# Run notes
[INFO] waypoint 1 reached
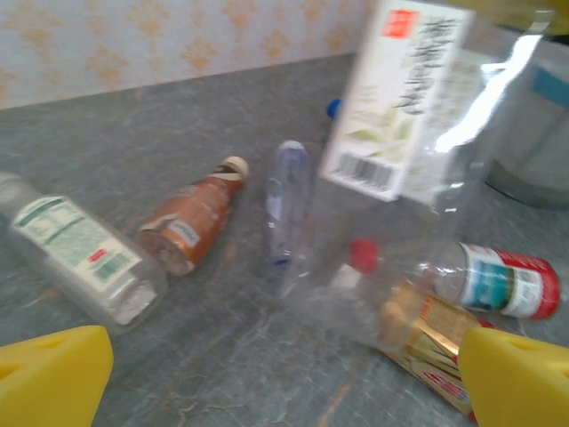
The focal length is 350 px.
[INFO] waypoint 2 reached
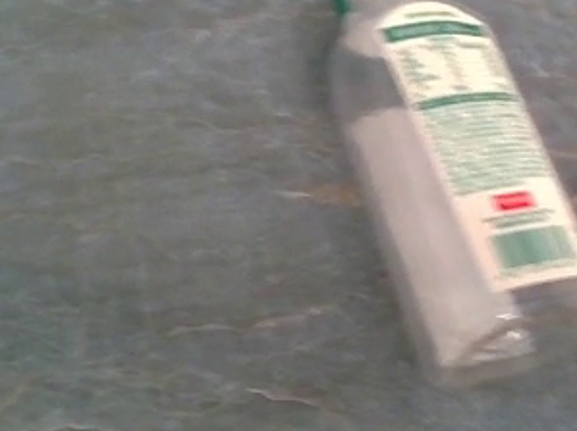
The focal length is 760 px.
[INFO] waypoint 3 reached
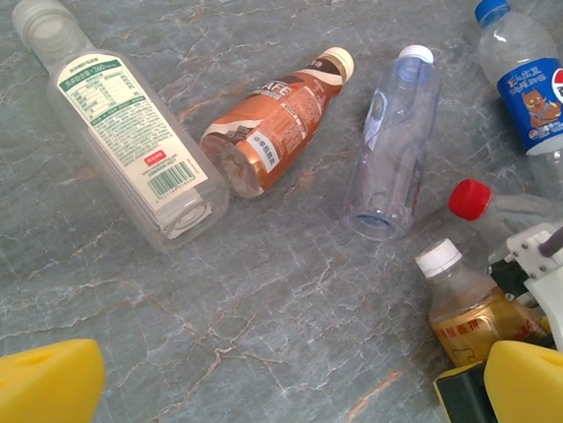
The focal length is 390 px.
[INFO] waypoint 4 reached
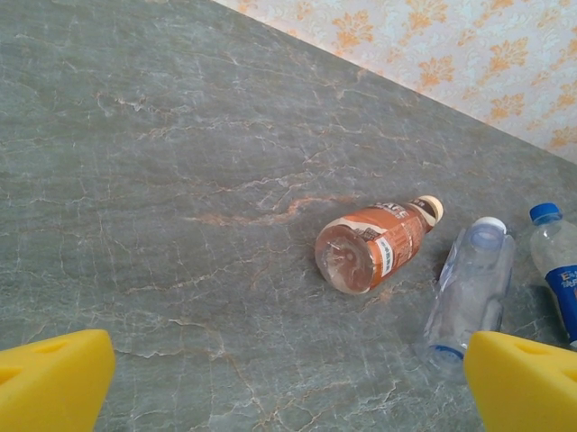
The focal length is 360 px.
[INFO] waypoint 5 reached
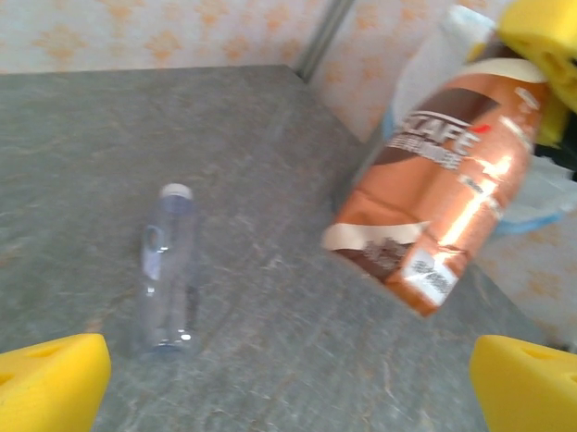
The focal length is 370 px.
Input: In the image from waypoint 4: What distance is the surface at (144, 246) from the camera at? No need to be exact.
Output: From where the picture was taken, the surface at (144, 246) is about 25 centimetres away.
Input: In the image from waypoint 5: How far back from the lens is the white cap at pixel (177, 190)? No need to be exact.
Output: The distance from the camera to the white cap at pixel (177, 190) is 39 centimetres.
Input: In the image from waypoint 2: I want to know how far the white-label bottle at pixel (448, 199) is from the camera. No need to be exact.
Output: The white-label bottle at pixel (448, 199) appears at a camera distance of 23 centimetres.
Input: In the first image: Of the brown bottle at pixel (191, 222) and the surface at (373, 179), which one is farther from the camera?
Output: In terms of distance to the camera, between the surface at (373, 179) and the brown bottle at pixel (191, 222) the larger belongs to the brown bottle at pixel (191, 222).
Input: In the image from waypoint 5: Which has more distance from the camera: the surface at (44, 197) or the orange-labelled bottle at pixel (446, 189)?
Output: Depth comparison of the orange-labelled bottle at pixel (446, 189) and the surface at (44, 197): the farther is the surface at (44, 197).
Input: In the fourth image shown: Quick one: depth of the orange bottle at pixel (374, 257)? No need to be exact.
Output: The distance from the camera to the orange bottle at pixel (374, 257) is 25 centimetres.
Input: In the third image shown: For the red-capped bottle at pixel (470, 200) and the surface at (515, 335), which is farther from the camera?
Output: Between the red-capped bottle at pixel (470, 200) and the surface at (515, 335), the object deeper in the scene is the red-capped bottle at pixel (470, 200).
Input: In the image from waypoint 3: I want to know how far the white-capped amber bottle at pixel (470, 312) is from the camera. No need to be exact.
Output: The depth of the white-capped amber bottle at pixel (470, 312) is 26 centimetres.
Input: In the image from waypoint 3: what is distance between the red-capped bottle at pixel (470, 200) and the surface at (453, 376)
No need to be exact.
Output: The estimated distance from the surface at (453, 376) to the red-capped bottle at pixel (470, 200) is 13 centimetres.
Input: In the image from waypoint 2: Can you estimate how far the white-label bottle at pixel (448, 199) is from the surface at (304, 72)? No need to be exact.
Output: The real-world distance between the surface at (304, 72) and the white-label bottle at pixel (448, 199) is approximately 12 centimetres.
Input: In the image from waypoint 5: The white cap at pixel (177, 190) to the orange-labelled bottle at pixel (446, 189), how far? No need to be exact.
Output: A straight line from the white cap at pixel (177, 190) to the orange-labelled bottle at pixel (446, 189) would be 30 centimetres long.
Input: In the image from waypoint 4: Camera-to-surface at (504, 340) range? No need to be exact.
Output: Seen from the camera, the surface at (504, 340) lies at a depth of 8 centimetres.
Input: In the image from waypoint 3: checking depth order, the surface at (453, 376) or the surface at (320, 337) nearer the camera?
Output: For the surface at (453, 376) versus the surface at (320, 337), closer to the camera is the surface at (453, 376).
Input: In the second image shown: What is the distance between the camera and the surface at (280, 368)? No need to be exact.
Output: The surface at (280, 368) appears at a camera distance of 26 centimetres.
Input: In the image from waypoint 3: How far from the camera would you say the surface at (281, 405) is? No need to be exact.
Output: The distance between the lens and the surface at (281, 405) is 26 centimetres.
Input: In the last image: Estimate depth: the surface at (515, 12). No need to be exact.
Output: The image puts the surface at (515, 12) at a depth of 16 centimetres.
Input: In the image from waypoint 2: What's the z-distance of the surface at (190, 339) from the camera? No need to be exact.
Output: The surface at (190, 339) sits 26 centimetres from the camera.
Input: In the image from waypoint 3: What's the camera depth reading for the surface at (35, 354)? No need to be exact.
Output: The camera is separated from the surface at (35, 354) by 8 centimetres.
